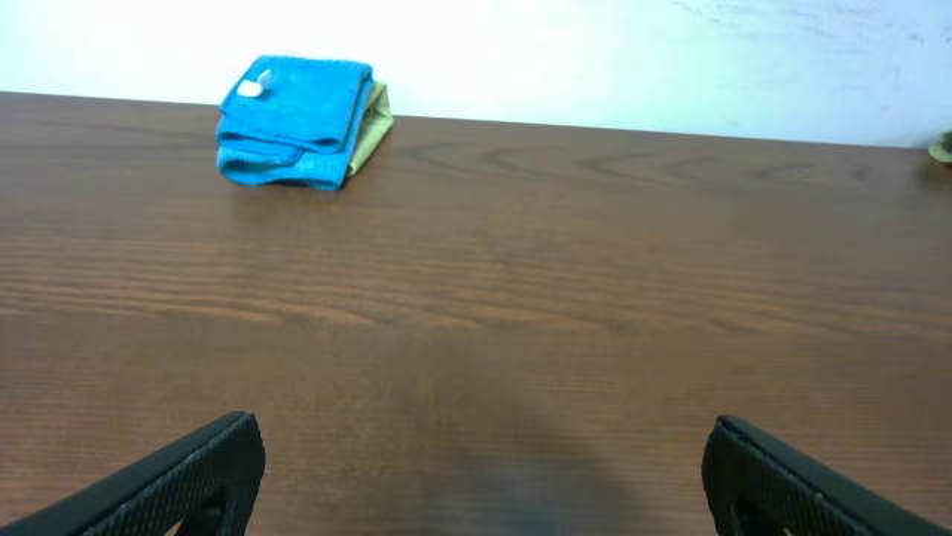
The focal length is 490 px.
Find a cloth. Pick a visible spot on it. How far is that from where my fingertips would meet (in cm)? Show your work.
Where the fingertips would meet: pixel (474, 440), depth: about 9.5 cm
Cloth: pixel (289, 134), depth: about 43.2 cm
Forward = object depth - fingertip depth = 43.2 - 9.5 = 33.7 cm
Right of the fingertips: about -17.0 cm
Down from the fingertips: about -15.4 cm
Total distance = sqrt(forward^2 + right^2 + down^2) = sqrt(33.7^2 + (-17.0)^2 + (-15.4)^2) = 40.8 cm
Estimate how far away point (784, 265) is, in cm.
41.5
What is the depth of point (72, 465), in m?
0.24
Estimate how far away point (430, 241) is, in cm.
40.3
